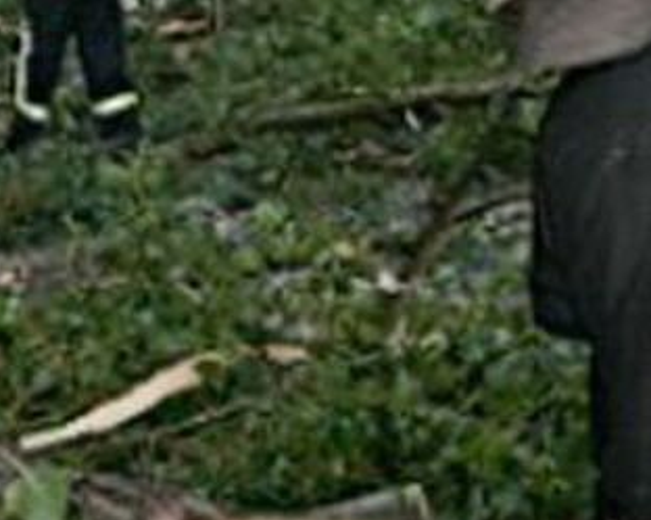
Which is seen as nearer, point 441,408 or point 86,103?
point 441,408

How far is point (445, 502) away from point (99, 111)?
413cm

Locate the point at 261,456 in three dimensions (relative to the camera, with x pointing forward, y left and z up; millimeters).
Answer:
(3987, 139, -429)

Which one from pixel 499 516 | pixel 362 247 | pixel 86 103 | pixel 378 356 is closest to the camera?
pixel 499 516

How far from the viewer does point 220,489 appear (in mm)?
3908

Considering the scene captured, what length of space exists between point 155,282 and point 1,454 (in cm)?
209

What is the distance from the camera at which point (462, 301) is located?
208 inches

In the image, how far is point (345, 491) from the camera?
3.89m

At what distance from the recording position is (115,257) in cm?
562

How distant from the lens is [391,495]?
3.15m

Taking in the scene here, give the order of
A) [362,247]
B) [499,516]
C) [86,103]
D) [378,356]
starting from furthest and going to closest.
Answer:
[86,103]
[362,247]
[378,356]
[499,516]

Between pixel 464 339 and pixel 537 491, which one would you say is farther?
pixel 464 339

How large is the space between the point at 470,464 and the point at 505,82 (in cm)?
316

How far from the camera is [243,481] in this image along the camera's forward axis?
3924 millimetres

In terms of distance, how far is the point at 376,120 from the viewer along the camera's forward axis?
7199 millimetres

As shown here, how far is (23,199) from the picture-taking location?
6.45 m

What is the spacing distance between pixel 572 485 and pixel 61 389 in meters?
1.33

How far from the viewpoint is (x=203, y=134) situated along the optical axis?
6.94m

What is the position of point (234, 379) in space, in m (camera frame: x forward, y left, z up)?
(4.43, 0.22, -0.29)

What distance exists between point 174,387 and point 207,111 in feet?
13.3

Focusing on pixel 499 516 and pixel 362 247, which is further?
pixel 362 247

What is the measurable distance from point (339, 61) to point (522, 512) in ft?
15.7

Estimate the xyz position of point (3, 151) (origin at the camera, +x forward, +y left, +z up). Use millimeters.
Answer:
(7885, 1399, 472)
